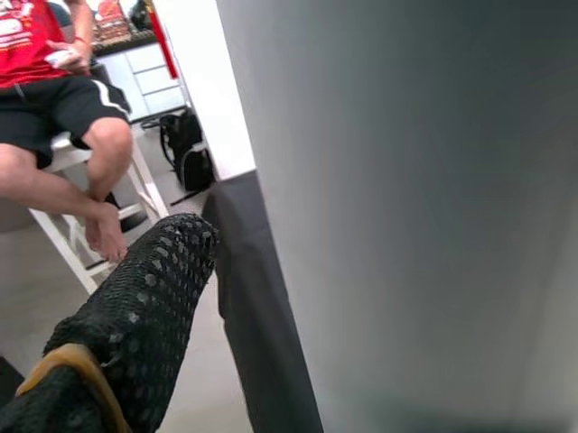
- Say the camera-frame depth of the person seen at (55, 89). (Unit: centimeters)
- I'd estimate 93.6 cm.
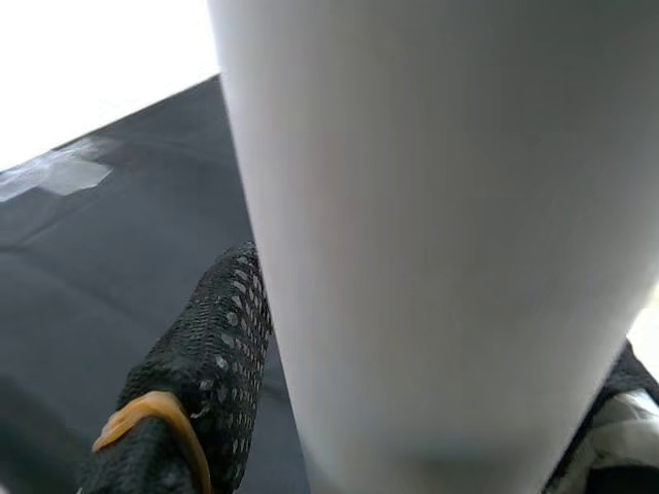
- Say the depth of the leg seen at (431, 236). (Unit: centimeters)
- I'd estimate 4.6 cm.
